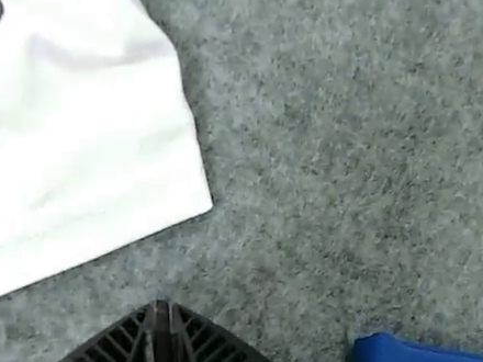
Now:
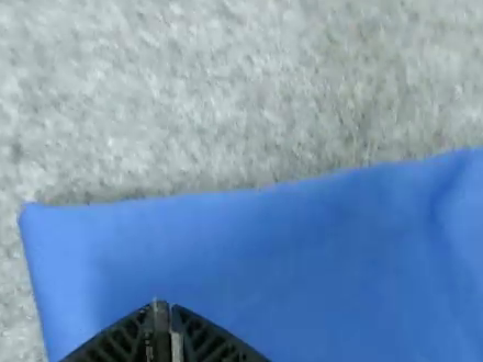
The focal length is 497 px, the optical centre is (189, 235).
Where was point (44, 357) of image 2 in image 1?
out of view
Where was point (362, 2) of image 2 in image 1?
out of view
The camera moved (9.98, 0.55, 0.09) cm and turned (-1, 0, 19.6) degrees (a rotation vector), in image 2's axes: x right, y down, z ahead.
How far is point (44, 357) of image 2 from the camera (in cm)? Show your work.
Same point in image 1: out of view, so can't triangulate
Depth by eye ≈ 15.2 cm
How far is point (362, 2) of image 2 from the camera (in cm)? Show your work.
Same point in image 1: out of view, so can't triangulate
Depth by eye ≈ 17.4 cm
